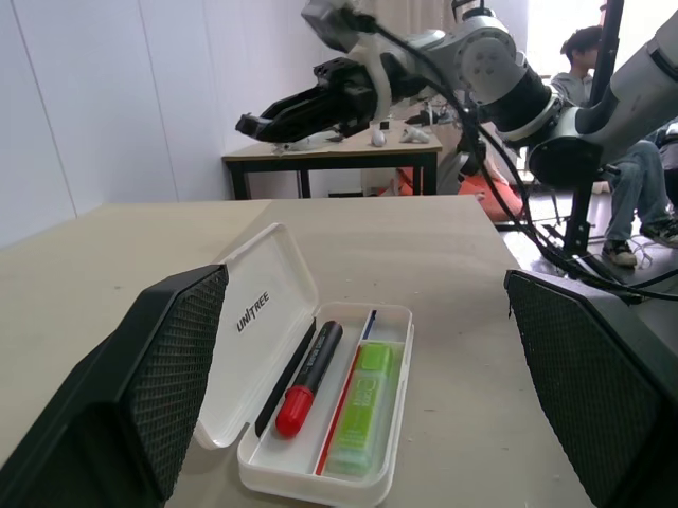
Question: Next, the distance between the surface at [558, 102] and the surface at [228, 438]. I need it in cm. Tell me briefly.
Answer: distance from the surface at [558, 102] to the surface at [228, 438] is roughly 38.8 cm

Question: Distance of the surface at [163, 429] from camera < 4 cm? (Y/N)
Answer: N

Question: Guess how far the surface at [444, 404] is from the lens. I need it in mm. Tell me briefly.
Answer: From the lens, the surface at [444, 404] is about 261 mm away.

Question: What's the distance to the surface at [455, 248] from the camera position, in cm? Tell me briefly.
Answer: Measured from the camera, the surface at [455, 248] is 51.8 cm away.

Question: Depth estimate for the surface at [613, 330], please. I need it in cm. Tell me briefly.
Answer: From the lens, the surface at [613, 330] is about 6.6 cm away.

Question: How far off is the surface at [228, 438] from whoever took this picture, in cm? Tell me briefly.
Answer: The depth of the surface at [228, 438] is 22.4 cm.

